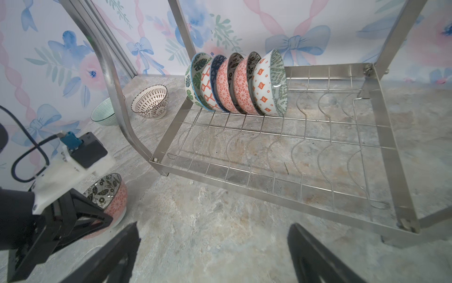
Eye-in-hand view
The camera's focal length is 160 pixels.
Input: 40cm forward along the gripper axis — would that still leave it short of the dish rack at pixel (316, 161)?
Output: No
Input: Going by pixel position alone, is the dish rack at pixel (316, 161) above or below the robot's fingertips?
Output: The dish rack at pixel (316, 161) appears above the robot's fingertips in the image.
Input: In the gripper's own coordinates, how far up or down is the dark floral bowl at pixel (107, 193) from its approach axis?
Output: You'd move 15.6cm down.
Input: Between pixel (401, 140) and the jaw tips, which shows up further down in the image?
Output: The jaw tips are further down in the image.
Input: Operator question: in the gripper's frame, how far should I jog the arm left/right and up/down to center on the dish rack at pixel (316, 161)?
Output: Move 19.0cm right and 7.3cm down.
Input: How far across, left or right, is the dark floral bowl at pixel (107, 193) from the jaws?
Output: Roughly 22.2cm left.
